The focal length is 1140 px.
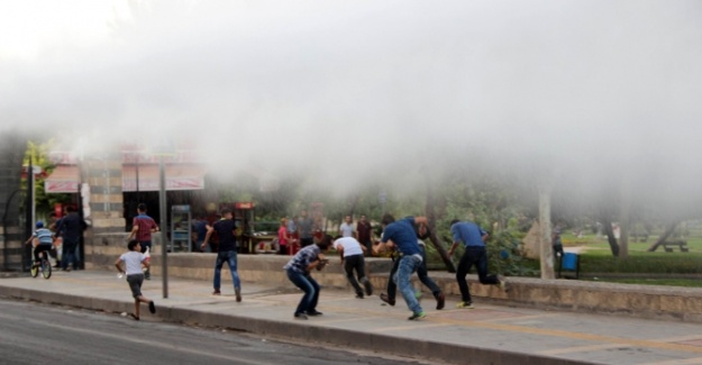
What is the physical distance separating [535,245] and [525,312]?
1075 inches

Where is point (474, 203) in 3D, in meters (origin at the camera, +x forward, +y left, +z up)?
(27.72, -3.01, -0.52)

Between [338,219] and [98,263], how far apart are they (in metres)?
31.3

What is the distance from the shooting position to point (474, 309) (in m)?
16.4

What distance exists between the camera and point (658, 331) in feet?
43.6

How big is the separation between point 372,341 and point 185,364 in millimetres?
2632

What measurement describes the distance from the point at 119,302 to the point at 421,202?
663 inches

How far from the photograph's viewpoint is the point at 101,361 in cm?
1225

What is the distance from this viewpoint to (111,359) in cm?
1236

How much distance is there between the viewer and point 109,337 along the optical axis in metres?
14.9

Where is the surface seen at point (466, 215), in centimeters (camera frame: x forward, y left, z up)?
(2767, -281, -79)

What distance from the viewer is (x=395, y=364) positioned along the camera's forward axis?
12.5m

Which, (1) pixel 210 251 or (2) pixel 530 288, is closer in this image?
(2) pixel 530 288

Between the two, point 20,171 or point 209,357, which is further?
point 20,171

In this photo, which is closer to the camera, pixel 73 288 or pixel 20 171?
pixel 73 288

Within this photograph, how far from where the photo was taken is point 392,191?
102 feet

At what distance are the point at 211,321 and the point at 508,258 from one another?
40.9ft

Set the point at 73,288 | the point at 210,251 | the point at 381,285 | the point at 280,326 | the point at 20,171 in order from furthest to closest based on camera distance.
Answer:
the point at 210,251 → the point at 20,171 → the point at 73,288 → the point at 381,285 → the point at 280,326

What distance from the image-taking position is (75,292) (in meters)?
21.1

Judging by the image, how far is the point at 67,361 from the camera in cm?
1223

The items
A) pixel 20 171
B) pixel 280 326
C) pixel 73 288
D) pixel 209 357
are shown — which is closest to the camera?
pixel 209 357

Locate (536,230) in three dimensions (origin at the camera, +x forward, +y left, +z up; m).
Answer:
(41.81, -6.81, -1.77)

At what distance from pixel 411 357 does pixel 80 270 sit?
54.9 feet
